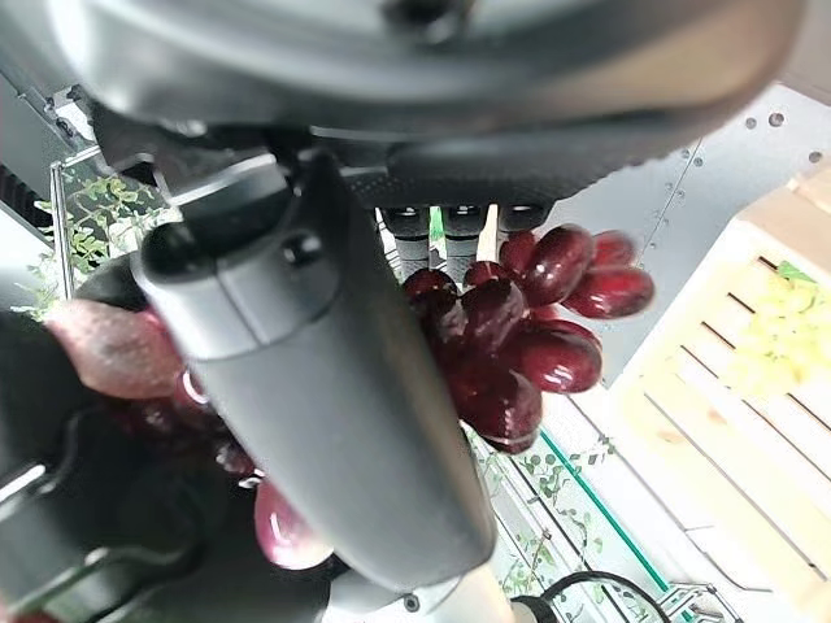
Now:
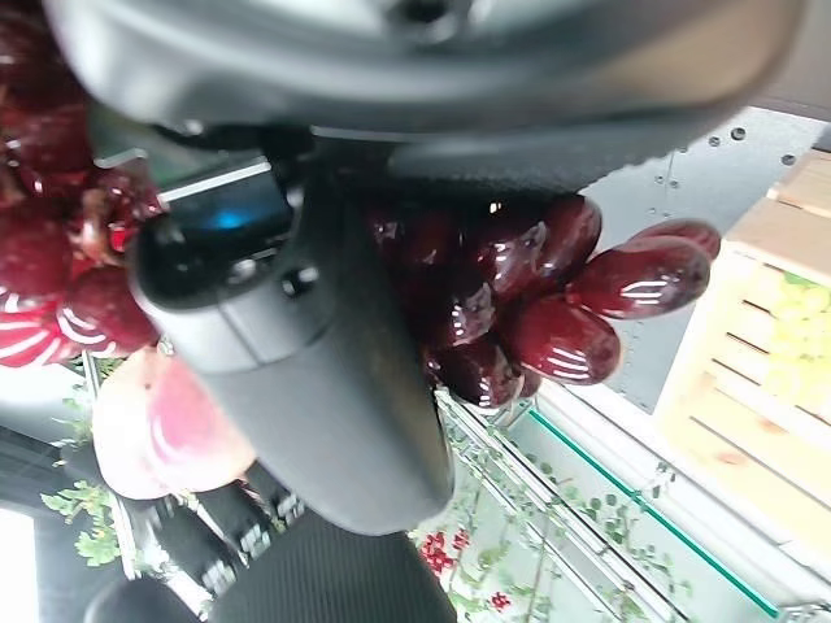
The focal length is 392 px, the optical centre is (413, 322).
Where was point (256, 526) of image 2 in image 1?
hidden
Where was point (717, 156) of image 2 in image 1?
[749, 138]
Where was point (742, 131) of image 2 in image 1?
[780, 117]
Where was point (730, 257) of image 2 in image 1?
[734, 237]
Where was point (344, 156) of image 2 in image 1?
on the gripper
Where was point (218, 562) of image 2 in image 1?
hidden
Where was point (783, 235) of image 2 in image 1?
[791, 225]
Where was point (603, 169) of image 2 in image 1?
on the gripper
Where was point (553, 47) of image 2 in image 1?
on the gripper
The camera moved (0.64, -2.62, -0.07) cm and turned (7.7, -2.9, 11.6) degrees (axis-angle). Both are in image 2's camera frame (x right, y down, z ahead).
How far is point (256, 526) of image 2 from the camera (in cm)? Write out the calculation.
Same point in image 1: hidden, so can't triangulate
Depth ≈ 18.8 cm
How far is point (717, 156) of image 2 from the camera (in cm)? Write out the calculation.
Same point in image 1: (749, 138)
Lens distortion: small
With the camera's turn undone = (749, 138) rotated by (-7.7, 2.9, -11.6) degrees = (723, 130)
Disparity in y = 130 - 156 = -26 px
Pixels from centre = 130 - 322 = -192 px
Depth = (focal length · move down - pixels from centre · move ahead) / disparity = (392 · (-2.62) - (-192) · (-0.07)) / (-26) = (-1027.04 - 13.44) / (-26) = -1040.48 / (-26) = 40.0 cm
